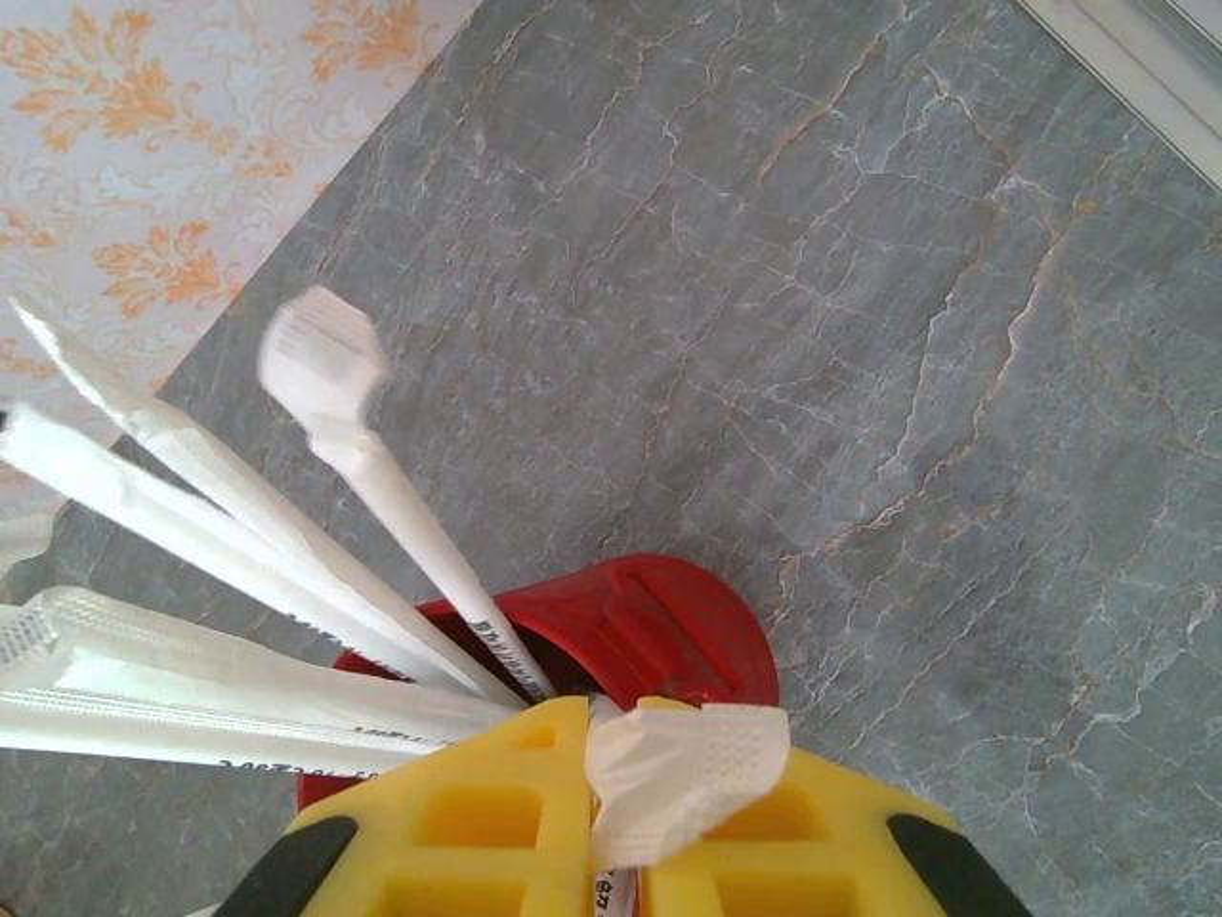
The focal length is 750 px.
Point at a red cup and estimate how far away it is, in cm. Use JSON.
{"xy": [650, 612], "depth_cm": 18.7}
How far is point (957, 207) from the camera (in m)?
0.229
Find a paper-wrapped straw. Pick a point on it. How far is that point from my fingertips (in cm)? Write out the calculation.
Where the fingertips would meet: pixel (621, 733), depth ≈ 9.3 cm
Paper-wrapped straw: pixel (680, 763), depth ≈ 6.8 cm
Ahead = object depth - fingertip depth = 6.8 - 9.3 = -2.5 cm
Right of the fingertips ≈ 0.5 cm
Down from the fingertips ≈ -0.7 cm
Total distance = √(ahead² + right² + down²) = √((-2.5)² + 0.5² + (-0.7)²) = 2.6 cm
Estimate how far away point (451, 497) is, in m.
0.304
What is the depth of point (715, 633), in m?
0.211
